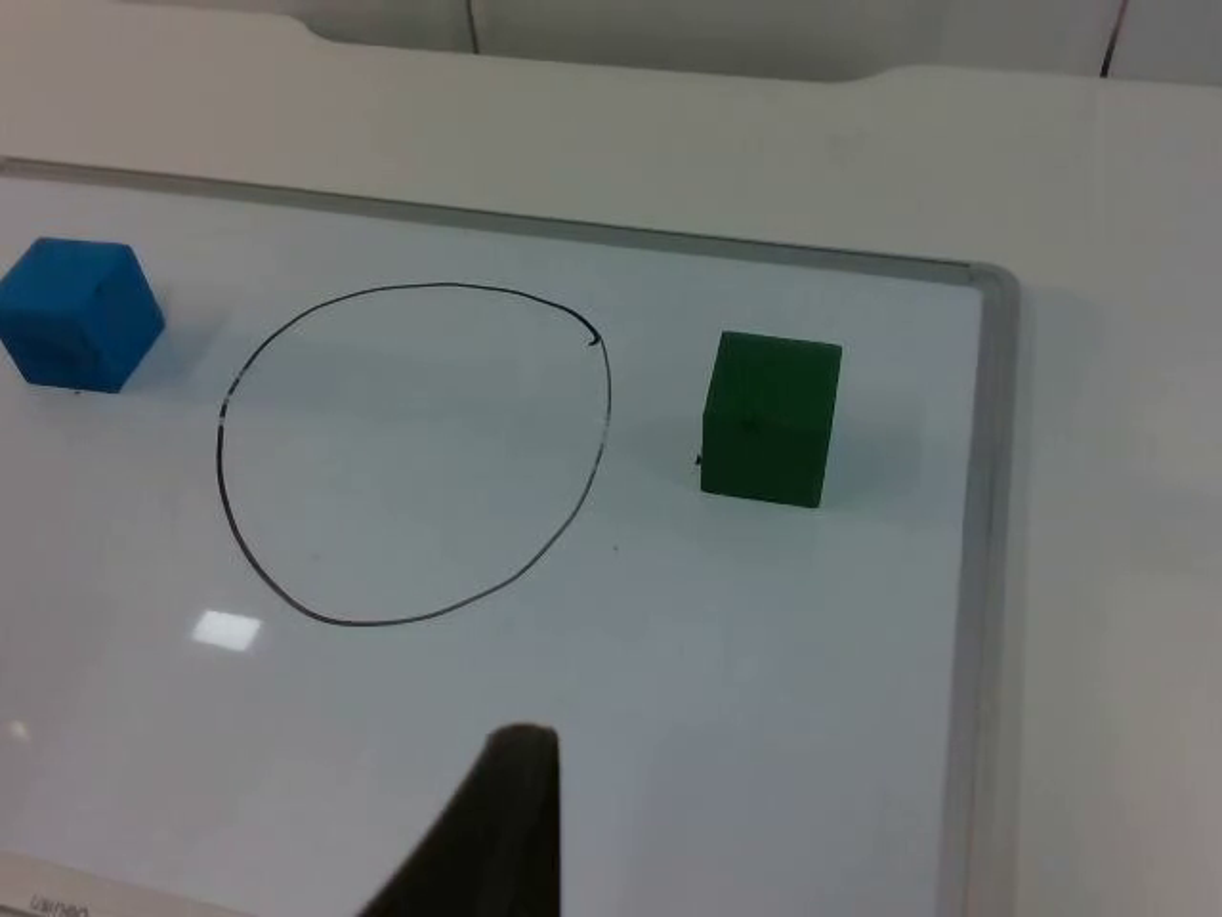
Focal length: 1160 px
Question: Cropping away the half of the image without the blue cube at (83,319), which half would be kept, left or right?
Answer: left

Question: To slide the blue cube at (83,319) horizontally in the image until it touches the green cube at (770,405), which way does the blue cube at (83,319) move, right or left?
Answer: right

